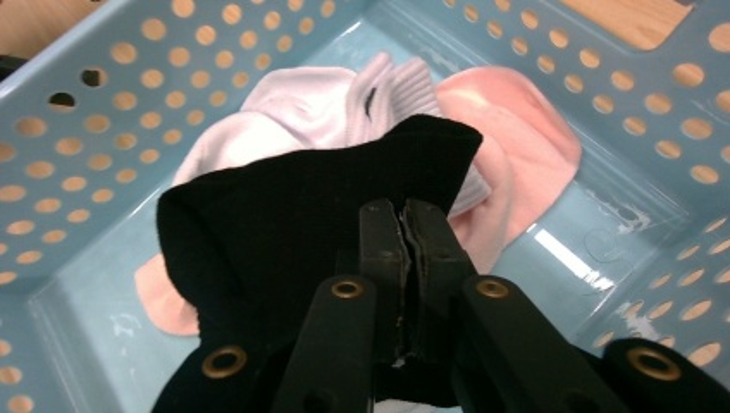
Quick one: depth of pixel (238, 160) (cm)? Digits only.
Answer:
18.2
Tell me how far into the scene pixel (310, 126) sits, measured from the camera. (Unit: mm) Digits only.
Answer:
189
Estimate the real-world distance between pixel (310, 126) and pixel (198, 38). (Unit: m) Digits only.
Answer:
0.062
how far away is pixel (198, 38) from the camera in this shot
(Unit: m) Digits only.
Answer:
0.163
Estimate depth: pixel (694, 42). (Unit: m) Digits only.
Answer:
0.115
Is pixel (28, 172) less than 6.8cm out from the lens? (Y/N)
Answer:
N
